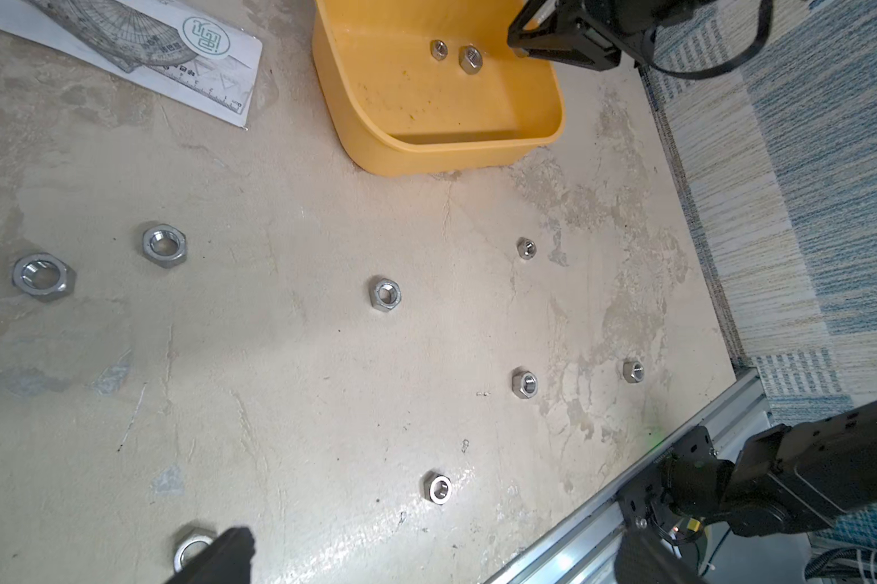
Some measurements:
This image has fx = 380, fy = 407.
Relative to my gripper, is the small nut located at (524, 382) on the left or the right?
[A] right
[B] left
[A]
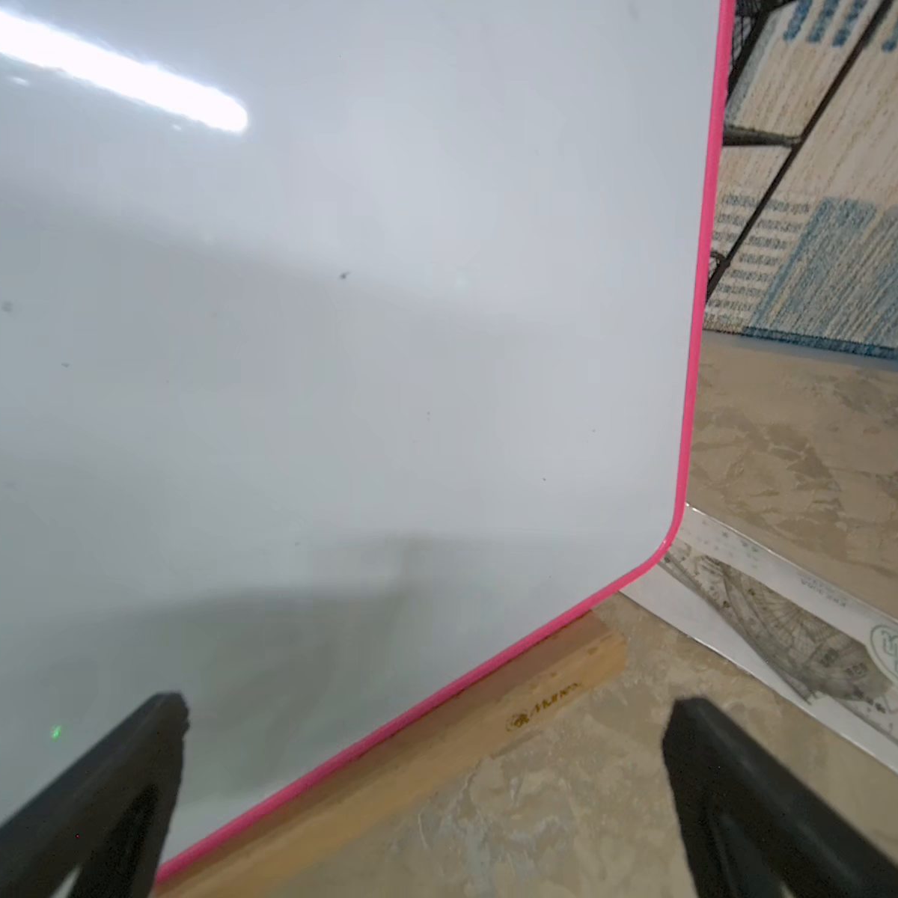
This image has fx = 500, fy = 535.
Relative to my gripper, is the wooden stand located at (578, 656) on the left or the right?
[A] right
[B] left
[A]
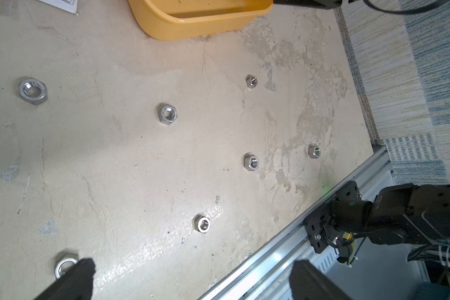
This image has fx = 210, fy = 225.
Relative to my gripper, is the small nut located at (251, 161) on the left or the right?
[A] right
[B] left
[A]
